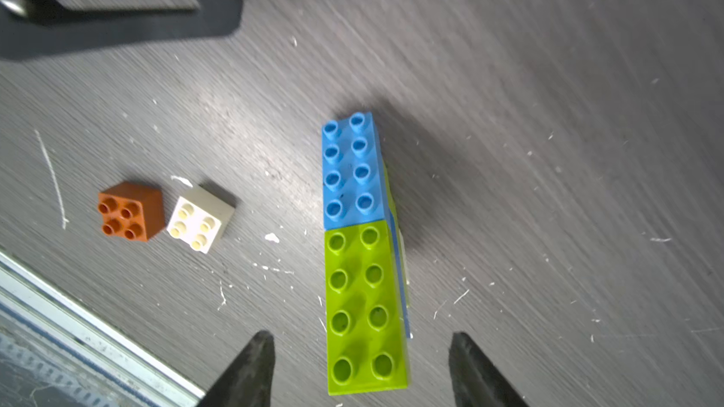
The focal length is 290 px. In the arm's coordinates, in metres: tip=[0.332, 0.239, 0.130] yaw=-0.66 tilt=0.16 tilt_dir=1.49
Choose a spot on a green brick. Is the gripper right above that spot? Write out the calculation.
Green brick: pixel (363, 309)
Going straight down, the gripper lands at: (393, 298)
Error right in the picture ~ -0.012 m
Error up in the picture ~ -0.006 m
Picture right, in the arm's axes = (cos(yaw), sin(yaw)) = (cos(-0.66), sin(-0.66)) = (0.790, -0.613)
Picture up, in the arm's axes = (-sin(yaw), cos(yaw)) = (0.613, 0.790)
Move = error right * picture right + error up * picture up = -0.012 * (0.790, -0.613) + (-0.006) * (0.613, 0.790) = (-0.013, 0.003) m
Target = tip + move = (0.332, 0.239) + (-0.013, 0.003) = (0.319, 0.242) m
Distance to move = sqrt((-0.013)**2 + 0.003**2) = 0.013 m
Lined up (within 0.02 m)? 0.013 < 0.02, so yes
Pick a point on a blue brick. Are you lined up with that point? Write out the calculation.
Blue brick: pixel (352, 168)
Going straight down, the gripper lands at: (393, 298)
Error right in the picture ~ -0.023 m
Error up in the picture ~ 0.036 m
Picture right, in the arm's axes = (cos(yaw), sin(yaw)) = (cos(-0.66), sin(-0.66)) = (0.790, -0.613)
Picture up, in the arm's axes = (-sin(yaw), cos(yaw)) = (0.613, 0.790)
Move = error right * picture right + error up * picture up = -0.023 * (0.790, -0.613) + 0.036 * (0.613, 0.790) = (0.004, 0.043) m
Target = tip + move = (0.332, 0.239) + (0.004, 0.043) = (0.336, 0.282) m
Distance to move = sqrt(0.004**2 + 0.043**2) = 0.043 m
Lined up (within 0.02 m)? 0.043 >= 0.02, so no
